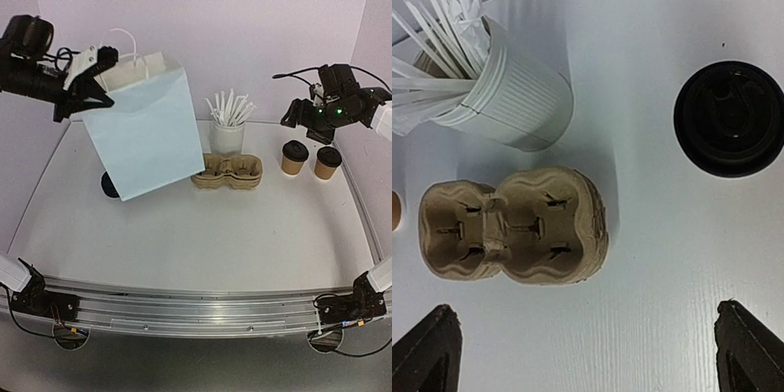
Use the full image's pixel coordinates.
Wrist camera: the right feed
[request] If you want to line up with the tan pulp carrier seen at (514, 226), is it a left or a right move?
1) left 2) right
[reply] 1
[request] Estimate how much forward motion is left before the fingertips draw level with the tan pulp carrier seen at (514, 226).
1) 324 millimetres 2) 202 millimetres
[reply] 2
